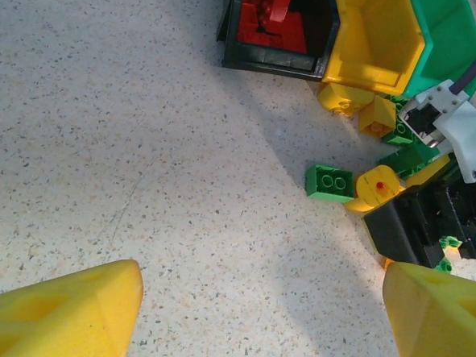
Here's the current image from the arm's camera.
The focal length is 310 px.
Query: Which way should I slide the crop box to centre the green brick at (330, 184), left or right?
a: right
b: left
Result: a: right
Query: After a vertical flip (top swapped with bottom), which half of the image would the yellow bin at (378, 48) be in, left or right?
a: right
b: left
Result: a: right
